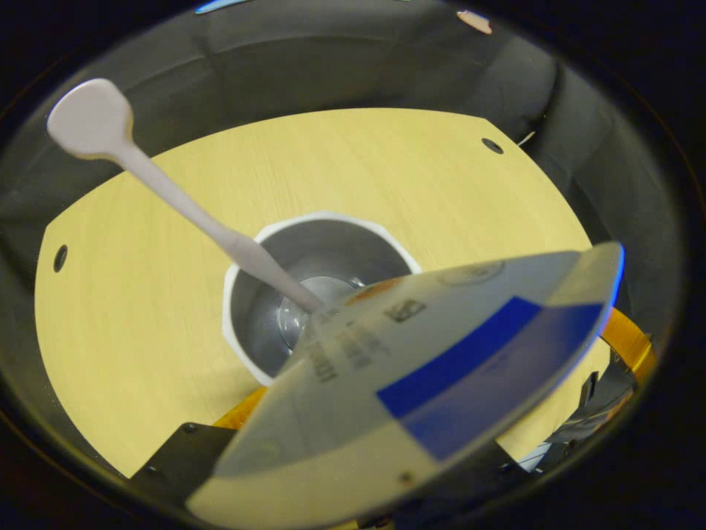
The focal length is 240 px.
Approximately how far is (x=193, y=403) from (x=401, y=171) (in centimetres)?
39.6

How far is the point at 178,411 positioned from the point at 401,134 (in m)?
0.528

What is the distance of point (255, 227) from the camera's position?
237 millimetres

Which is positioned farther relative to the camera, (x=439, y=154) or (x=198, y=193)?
(x=439, y=154)

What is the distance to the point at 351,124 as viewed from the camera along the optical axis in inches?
13.06

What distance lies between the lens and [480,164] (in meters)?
0.325

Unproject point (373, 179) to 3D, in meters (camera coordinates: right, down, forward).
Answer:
(0.028, -0.121, 0.279)

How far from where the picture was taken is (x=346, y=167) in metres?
0.287

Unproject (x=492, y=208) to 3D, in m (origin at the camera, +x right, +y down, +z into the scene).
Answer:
(0.199, -0.089, 0.282)

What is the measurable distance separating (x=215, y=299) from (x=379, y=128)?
0.375 m

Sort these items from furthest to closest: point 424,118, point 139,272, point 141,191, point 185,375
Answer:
point 424,118
point 141,191
point 139,272
point 185,375

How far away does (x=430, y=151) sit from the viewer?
1.051ft

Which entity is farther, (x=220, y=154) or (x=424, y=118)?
(x=424, y=118)

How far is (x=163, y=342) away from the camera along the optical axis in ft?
0.567

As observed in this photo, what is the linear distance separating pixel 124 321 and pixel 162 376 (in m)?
0.096

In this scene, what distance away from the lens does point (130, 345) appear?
16.2 centimetres

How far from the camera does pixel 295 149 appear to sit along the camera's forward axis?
29.3cm

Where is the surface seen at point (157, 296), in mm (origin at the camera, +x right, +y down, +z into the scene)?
(-214, 39, 192)

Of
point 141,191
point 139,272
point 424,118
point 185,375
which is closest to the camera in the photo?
point 185,375

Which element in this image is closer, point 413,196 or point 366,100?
point 413,196

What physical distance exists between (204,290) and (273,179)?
175 millimetres

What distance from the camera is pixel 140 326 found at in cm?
17.4
